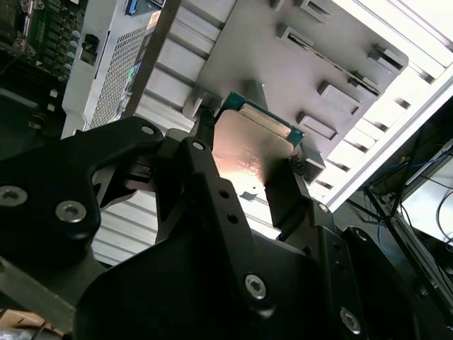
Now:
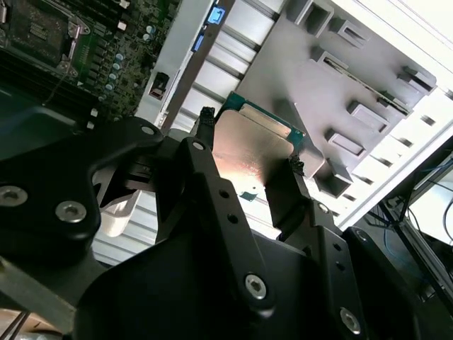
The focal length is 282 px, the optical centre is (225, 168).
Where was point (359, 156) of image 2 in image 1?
[332, 140]
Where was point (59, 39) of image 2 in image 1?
[12, 14]
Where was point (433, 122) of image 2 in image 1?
[409, 105]
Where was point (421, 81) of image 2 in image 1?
[390, 59]
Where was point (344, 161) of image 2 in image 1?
[317, 146]
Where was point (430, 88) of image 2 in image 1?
[400, 66]
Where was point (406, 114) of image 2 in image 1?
[377, 94]
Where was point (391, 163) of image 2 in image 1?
[367, 149]
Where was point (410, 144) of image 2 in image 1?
[386, 128]
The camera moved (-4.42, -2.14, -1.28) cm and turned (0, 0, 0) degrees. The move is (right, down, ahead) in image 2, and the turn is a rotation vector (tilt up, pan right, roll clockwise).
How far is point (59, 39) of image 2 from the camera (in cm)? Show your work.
Match in image 1: (12, 14)
Lens distortion: small
Corrected for the turn = (12, 14) rotated by (0, 0, 0) degrees = (12, 14)
Shift in x = 12 - 59 = -47 px
Pixels from centre = 12 - 225 = -213 px
Depth = (focal length * move right - pixels from centre * move ahead) / shift = (282 * (-4.42) - (-213) * (-1.28)) / (-47) = (-1246.44 - 272.64) / (-47) = -1519.08 / (-47) = 32.3 cm
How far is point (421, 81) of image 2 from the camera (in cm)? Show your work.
Match in image 1: (390, 59)
Lens distortion: small
Corrected for the turn = (390, 59) rotated by (0, 0, 0) degrees = (390, 59)
Shift in x = 390 - 421 = -31 px
Pixels from centre = 390 - 225 = 165 px
Depth = (focal length * move right - pixels from centre * move ahead) / shift = (282 * (-4.42) - 165 * (-1.28)) / (-31) = (-1246.44 - (-211.2)) / (-31) = -1035.24 / (-31) = 33.4 cm
